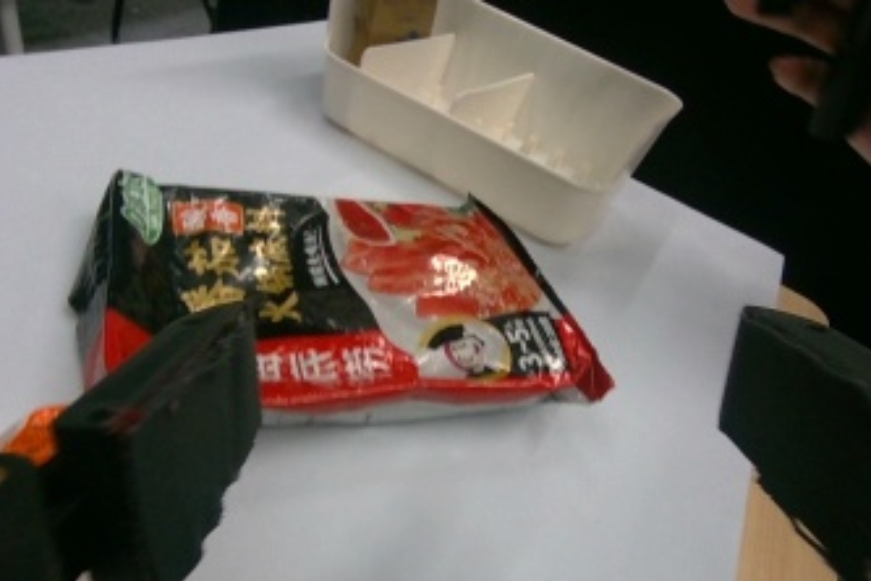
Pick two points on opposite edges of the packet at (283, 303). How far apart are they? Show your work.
Actual span ≈ 21.3 cm
Edge pixels: (75, 287), (578, 326)
Apparent span = sqrt((578 - 75)^2 + (326 - 287)^2) = 505 px
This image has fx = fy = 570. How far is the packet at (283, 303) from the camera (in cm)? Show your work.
Depth = focal length * actual span / apparent span = 570 * 21.3 / 505 = 24.0 cm
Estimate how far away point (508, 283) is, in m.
0.27
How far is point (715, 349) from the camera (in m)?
0.35
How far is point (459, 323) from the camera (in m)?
0.25
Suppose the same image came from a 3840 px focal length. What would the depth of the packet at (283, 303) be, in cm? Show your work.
Depth = focal length * actual span / apparent span = 3840 * 21.3 / 505 = 162.0 cm
